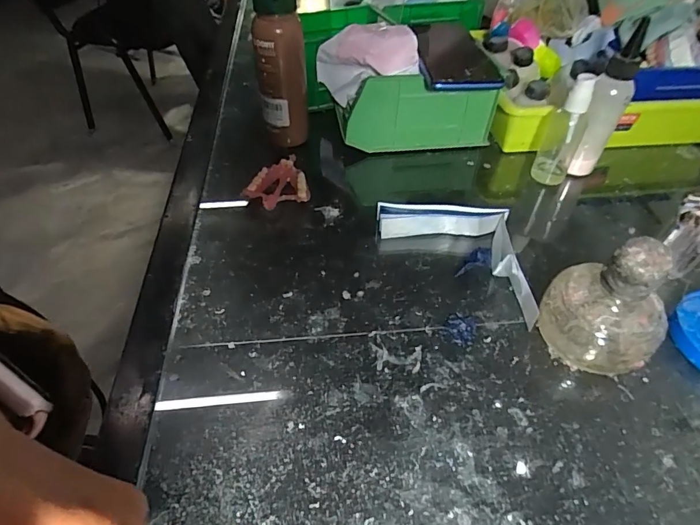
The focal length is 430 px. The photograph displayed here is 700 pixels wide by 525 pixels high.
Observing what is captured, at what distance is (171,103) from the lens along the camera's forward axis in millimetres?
2287

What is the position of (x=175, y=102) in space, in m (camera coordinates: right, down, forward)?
(-0.917, -0.839, 2.263)

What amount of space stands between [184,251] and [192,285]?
40 mm

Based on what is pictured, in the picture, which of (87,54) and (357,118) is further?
(87,54)

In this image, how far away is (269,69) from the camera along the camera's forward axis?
1.426 ft

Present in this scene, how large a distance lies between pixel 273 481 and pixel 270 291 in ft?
0.478

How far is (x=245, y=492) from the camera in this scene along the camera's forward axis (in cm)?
25.1

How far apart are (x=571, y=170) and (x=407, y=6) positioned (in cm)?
32.0

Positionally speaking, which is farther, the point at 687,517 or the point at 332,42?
the point at 332,42

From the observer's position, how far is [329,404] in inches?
11.29

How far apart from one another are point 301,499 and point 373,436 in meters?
0.057

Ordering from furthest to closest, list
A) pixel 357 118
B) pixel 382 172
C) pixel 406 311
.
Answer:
pixel 382 172 → pixel 357 118 → pixel 406 311

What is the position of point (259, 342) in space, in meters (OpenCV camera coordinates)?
(-0.068, 0.060, 0.321)

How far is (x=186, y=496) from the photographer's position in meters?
0.249

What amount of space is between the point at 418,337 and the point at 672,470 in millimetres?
172

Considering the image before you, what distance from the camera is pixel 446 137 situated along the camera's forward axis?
48.8 cm

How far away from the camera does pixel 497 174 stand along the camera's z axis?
509 mm

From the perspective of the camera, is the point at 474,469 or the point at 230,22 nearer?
the point at 474,469

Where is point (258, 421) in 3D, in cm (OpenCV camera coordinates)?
(-5.9, 10.3, 27.9)

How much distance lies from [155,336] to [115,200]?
59.65 inches

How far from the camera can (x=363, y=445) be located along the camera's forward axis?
0.883 feet

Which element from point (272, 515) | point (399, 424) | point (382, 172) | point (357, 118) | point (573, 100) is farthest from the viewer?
point (382, 172)

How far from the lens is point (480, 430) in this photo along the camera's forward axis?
0.277 m
